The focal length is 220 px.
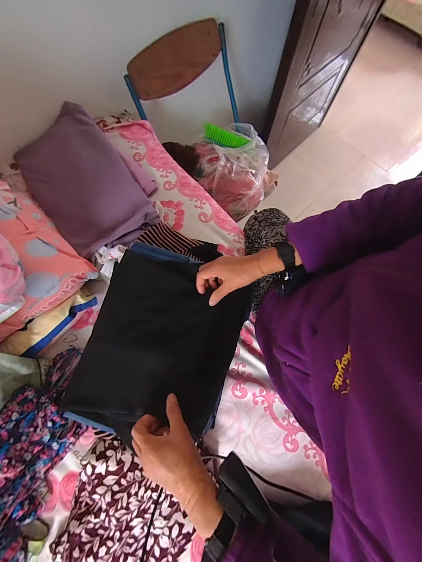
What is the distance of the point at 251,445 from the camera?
465 millimetres

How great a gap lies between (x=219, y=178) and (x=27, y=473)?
0.968 metres

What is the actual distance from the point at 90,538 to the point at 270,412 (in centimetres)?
39.5

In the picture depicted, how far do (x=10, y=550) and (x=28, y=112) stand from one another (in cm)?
114.5

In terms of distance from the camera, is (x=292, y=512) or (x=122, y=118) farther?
(x=122, y=118)

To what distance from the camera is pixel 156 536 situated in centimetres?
40.0

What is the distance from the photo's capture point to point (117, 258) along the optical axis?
1.754 ft

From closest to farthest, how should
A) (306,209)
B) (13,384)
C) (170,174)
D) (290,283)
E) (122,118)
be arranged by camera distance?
(290,283) → (13,384) → (170,174) → (122,118) → (306,209)

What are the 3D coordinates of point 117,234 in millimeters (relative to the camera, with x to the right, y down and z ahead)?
(-231, -117, 538)

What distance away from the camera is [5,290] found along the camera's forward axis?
0.324 m

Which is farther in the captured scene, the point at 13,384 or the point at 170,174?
the point at 170,174

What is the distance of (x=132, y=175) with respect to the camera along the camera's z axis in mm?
622

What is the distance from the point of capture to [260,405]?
49.3 cm

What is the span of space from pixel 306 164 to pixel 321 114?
0.371 m

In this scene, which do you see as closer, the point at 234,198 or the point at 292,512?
the point at 292,512

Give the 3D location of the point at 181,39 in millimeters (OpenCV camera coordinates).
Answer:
(-92, -760, 682)

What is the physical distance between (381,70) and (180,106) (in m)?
2.080

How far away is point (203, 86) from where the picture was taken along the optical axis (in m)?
0.805

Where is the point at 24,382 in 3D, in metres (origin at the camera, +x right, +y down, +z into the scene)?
(-0.405, 0.221, 0.472)

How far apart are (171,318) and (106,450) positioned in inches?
11.08

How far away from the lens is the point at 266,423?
48.0cm

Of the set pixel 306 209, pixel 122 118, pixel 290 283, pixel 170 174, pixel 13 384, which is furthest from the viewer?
pixel 306 209

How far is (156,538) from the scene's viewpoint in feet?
1.312
